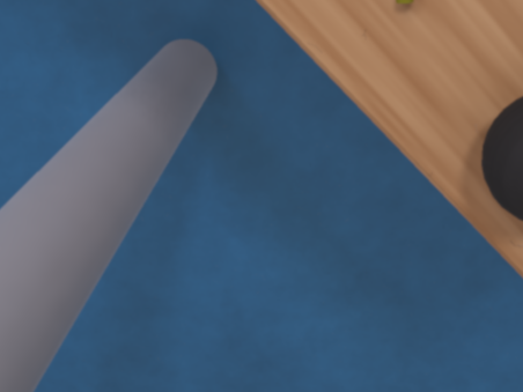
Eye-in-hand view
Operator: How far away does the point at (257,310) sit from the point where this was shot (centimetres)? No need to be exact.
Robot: 116 cm
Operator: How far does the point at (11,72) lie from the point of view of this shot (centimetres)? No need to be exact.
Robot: 101 cm
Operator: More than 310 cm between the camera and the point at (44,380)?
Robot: no
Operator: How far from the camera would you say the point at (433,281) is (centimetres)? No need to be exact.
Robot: 110 cm
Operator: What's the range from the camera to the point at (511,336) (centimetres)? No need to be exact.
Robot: 113 cm
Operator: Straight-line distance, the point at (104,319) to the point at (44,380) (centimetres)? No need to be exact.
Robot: 20 cm
